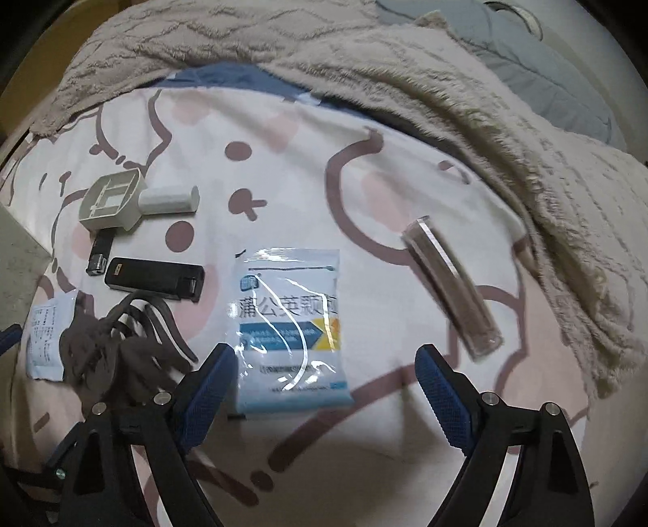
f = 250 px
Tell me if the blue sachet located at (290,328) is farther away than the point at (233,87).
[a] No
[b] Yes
[a]
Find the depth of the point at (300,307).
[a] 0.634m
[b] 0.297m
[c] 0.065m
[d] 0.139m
[d]
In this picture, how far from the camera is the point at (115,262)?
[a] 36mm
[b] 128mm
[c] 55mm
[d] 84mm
[b]
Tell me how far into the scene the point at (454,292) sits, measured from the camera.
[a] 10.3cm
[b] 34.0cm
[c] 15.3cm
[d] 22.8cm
[c]
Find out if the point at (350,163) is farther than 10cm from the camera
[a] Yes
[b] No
[a]
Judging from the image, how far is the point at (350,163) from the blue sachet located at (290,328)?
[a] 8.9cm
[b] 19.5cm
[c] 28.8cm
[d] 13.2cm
[d]
